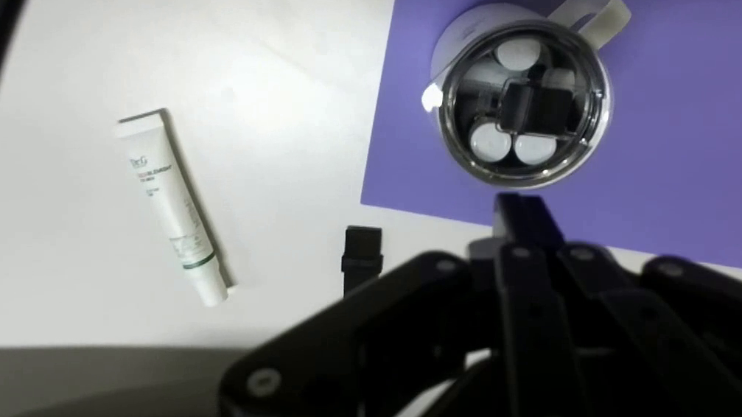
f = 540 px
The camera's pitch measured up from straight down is 26 deg.
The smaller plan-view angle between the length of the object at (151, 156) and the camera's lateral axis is 68 deg.
